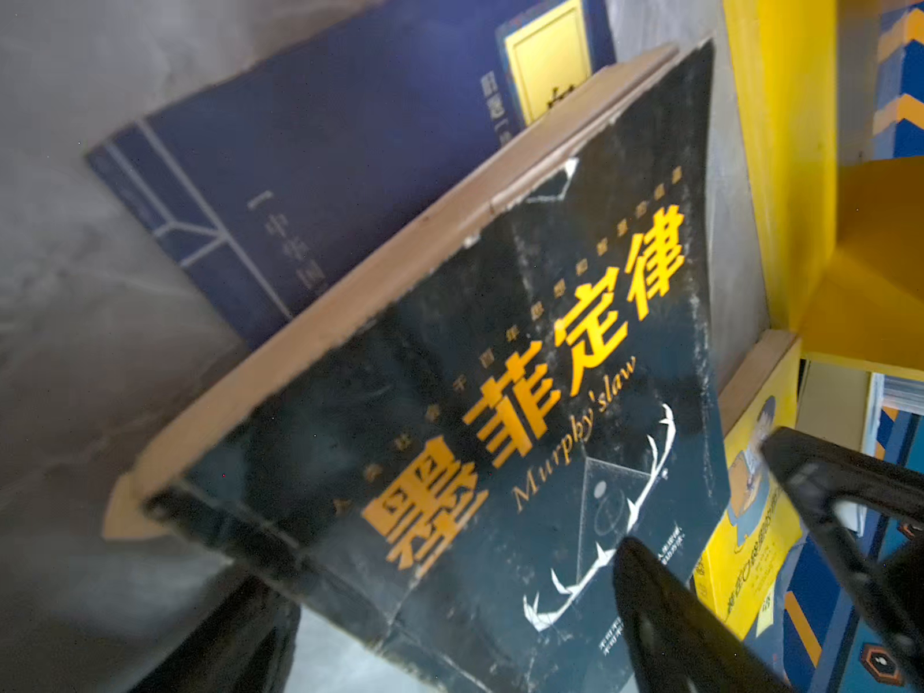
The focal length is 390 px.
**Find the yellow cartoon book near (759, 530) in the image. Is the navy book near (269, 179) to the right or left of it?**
Left

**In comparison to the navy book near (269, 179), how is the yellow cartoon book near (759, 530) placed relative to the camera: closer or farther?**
Farther

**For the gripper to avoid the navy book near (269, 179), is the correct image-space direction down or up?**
Down

